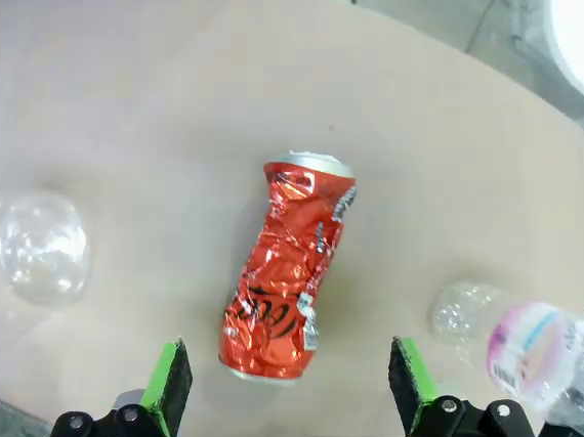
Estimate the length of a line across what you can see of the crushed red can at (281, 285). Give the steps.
Actual size ~ 12.3 cm
Opposite edges: (258, 378), (314, 153)
Apparent size = sqrt((314 - 258)**2 + (378 - 153)**2) = 232 px
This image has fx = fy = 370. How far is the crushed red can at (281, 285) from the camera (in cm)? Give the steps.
Distance from the camera = focal length * actual size / apparent size = 370 * 12.3 / 232 = 19.6 cm
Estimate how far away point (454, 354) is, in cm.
26.2
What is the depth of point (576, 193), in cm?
26.1
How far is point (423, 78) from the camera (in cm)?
23.3
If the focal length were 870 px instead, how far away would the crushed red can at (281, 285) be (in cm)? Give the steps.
Distance from the camera = focal length * actual size / apparent size = 870 * 12.3 / 232 = 46.1 cm
